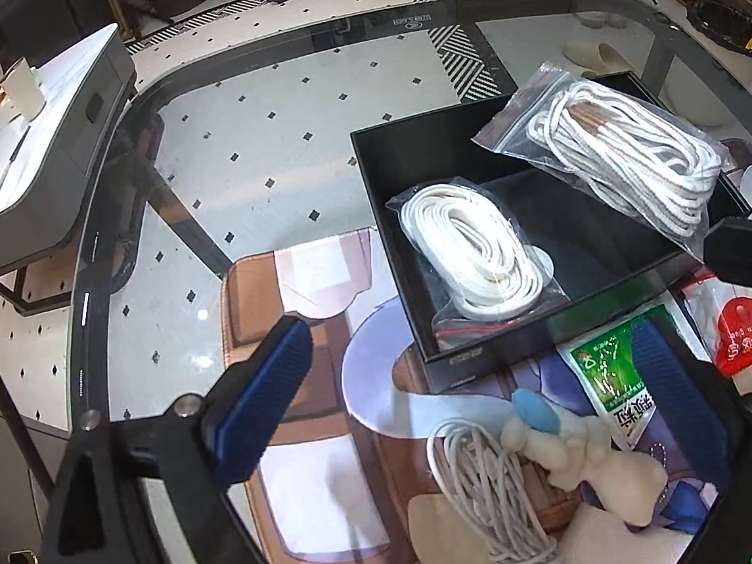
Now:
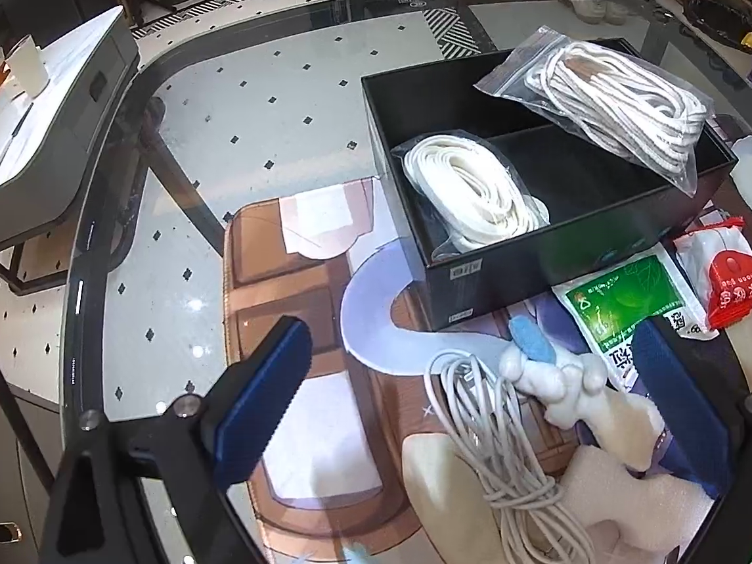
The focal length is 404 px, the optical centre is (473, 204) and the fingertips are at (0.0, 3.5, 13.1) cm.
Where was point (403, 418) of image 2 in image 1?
[409, 479]
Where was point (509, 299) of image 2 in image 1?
[512, 358]
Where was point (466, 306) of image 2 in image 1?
[468, 374]
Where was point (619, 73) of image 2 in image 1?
[627, 121]
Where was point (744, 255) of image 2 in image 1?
out of view
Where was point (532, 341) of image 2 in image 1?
[536, 413]
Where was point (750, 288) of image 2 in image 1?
out of view
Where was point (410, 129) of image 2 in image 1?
[406, 178]
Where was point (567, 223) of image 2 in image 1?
[577, 300]
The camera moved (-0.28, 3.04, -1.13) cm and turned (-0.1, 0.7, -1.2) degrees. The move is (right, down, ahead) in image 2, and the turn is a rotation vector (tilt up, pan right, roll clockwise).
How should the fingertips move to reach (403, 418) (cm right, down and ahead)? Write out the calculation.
Same point in image 1: (409, 479)
Lens distortion: too large to triangulate
Estimated depth ≈ 17.3 cm
Right of the camera ≈ -3.4 cm
Down from the camera ≈ 10.3 cm
Offset = (right, down, depth) − fingertips = (-3.4, 10.3, 17.3) − (0.0, 3.5, 13.1) = (-3.4, 6.8, 4.2) cm
Would the fingertips close on that exact spot? no
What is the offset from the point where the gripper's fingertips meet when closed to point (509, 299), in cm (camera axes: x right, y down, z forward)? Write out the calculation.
Same point in image 1: (512, 358)
Lens distortion: too large to triangulate
Estimated depth ≈ 20.3 cm
Right of the camera = (x − centre x) × depth / focal length = (509 − 473) × 20.3 / 404 = 1.8 cm
Down from the camera = (y − centre y) × depth / focal length = (299 − 204) × 20.3 / 404 = 4.8 cm
Offset = (right, down, depth) − fingertips = (1.8, 4.8, 20.3) − (0.0, 3.5, 13.1) = (1.8, 1.3, 7.2) cm
Would the fingertips close on that exact spot? no
